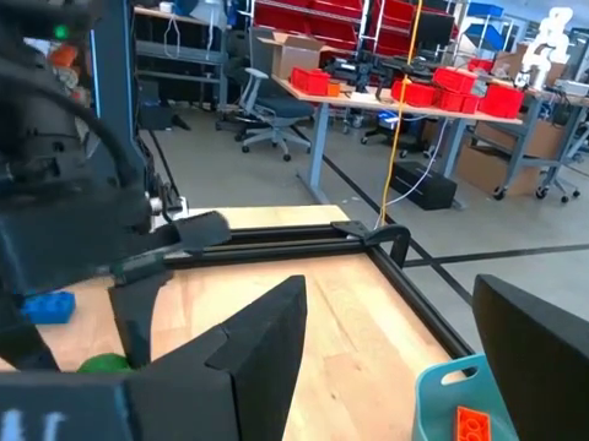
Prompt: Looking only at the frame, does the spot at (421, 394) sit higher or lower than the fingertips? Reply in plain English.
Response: In the frame, the spot at (421, 394) appears lower than the fingertips.

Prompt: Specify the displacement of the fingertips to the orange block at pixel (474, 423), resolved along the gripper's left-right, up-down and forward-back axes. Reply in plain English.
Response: Getting the fingertips onto the orange block at pixel (474, 423) requires moving 108 millimeters to the right, 261 millimeters down and 193 millimeters forward.

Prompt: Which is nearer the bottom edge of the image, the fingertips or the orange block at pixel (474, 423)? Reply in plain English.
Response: The orange block at pixel (474, 423) is nearer the bottom of the image than the fingertips.

